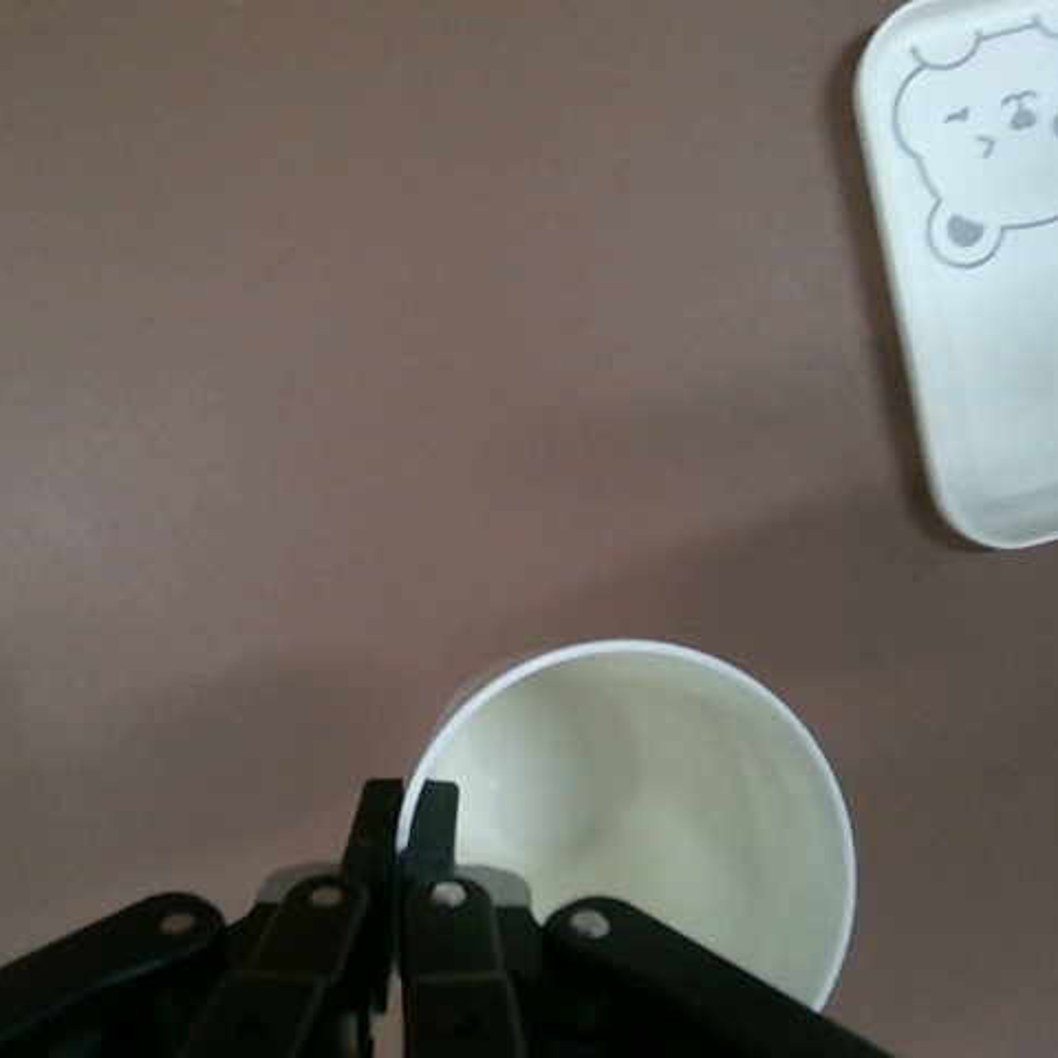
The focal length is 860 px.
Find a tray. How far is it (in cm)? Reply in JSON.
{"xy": [1028, 375], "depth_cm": 35.1}
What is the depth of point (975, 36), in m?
0.338
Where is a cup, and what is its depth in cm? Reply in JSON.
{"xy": [675, 816], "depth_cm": 20.5}
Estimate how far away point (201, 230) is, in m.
0.342
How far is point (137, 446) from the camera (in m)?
0.349
